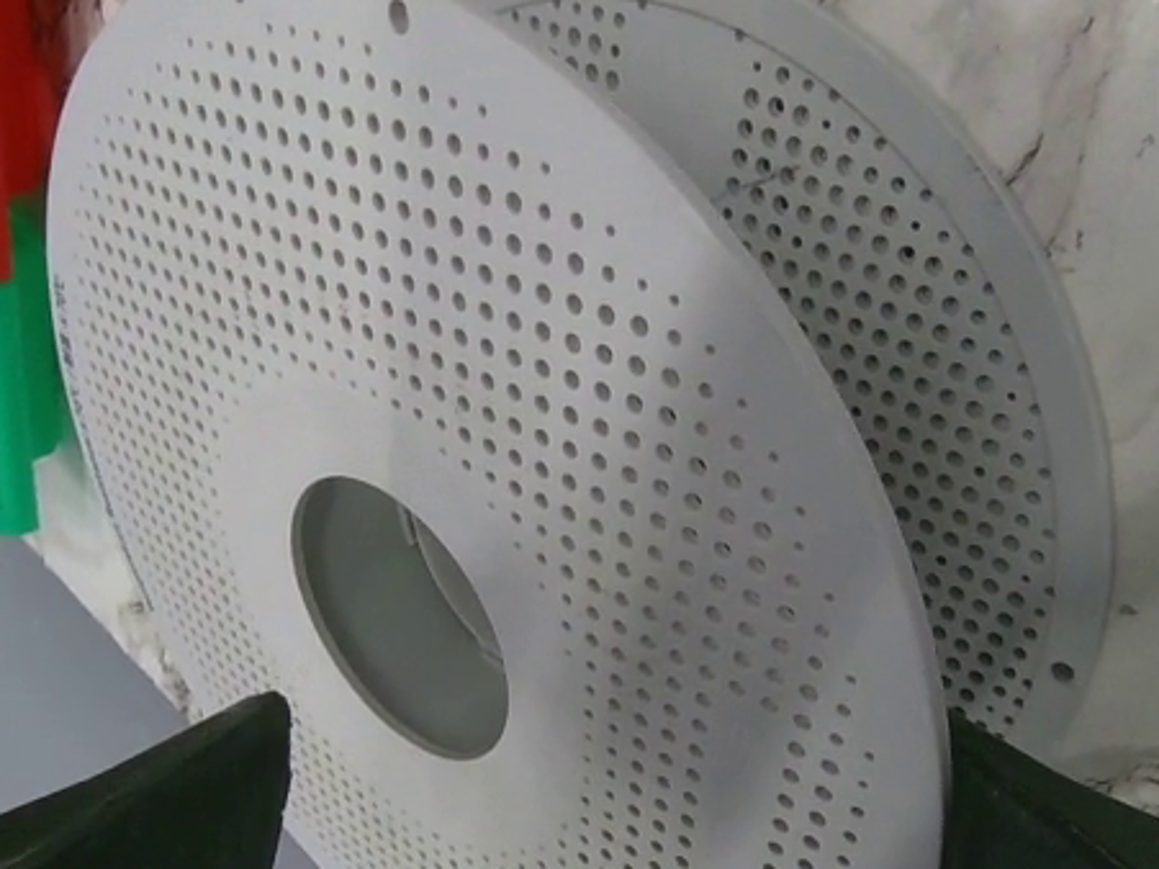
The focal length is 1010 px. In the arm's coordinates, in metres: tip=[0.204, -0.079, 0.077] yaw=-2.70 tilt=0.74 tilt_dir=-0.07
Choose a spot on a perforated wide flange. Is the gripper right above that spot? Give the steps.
Perforated wide flange: at (366, 260)
Where the gripper would land: (590, 715)
Offset right in the image ≈ -0.033 m
Offset up in the image ≈ 0.062 m
Image right, in the arm's axes = (cos(yaw), sin(yaw)) = (cos(-2.70), sin(-2.70)) = (-0.904, -0.427)
Image up, in the arm's axes = (-sin(yaw), cos(yaw)) = (0.427, -0.904)
Move = offset right · image right + offset up · image up = -0.033 · (-0.904, -0.427) + 0.062 · (0.427, -0.904) = (0.056, -0.042) m
Goal = tip + move = (0.204, -0.079) + (0.056, -0.042) = (0.260, -0.121) m
Distance to move = √(0.056² + (-0.042)²) = 0.070 m
Lined up (within 0.02 m)? 0.070 ≥ 0.02, so no
